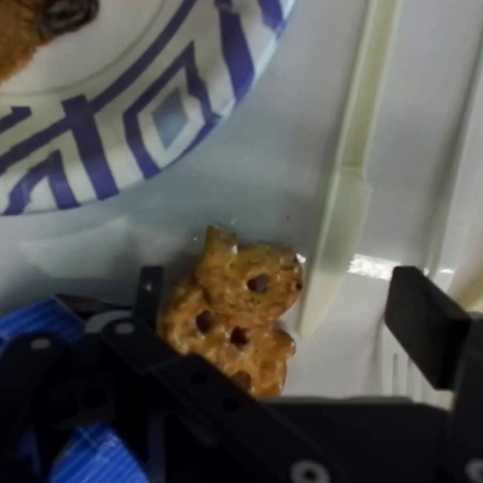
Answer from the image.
Question: please estimate depth for the cookie located at 249,276
Round it. Say it as you would aloud.
Answer: Sixteen centimetres.

Question: Can you estimate how long the cookie located at 249,276 is? Round it. Say it as you would aloud.
Answer: Four centimetres.

Question: Could a parallel gripper set to 1 centimetre close around the cookie located at 249,276? Yes or no?
Answer: No.

